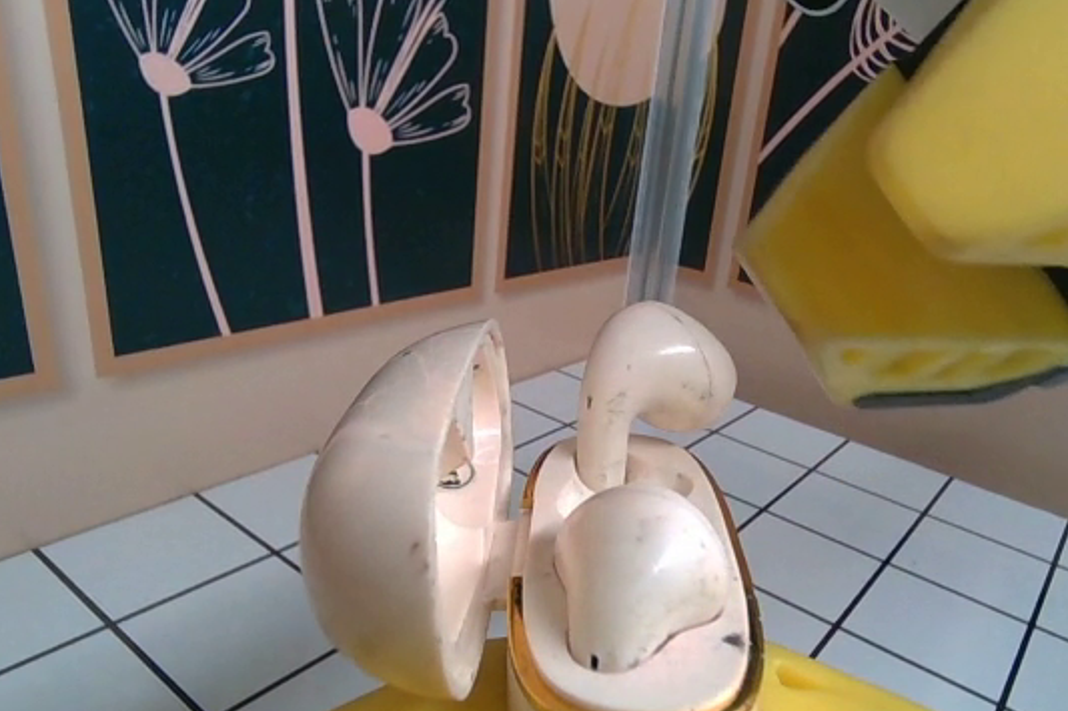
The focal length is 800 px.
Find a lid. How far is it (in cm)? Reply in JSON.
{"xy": [405, 507], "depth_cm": 6.8}
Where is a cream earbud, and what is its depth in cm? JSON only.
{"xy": [640, 557], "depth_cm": 6.7}
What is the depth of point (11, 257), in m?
0.425
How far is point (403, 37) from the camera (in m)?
0.578
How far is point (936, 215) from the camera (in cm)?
8.1
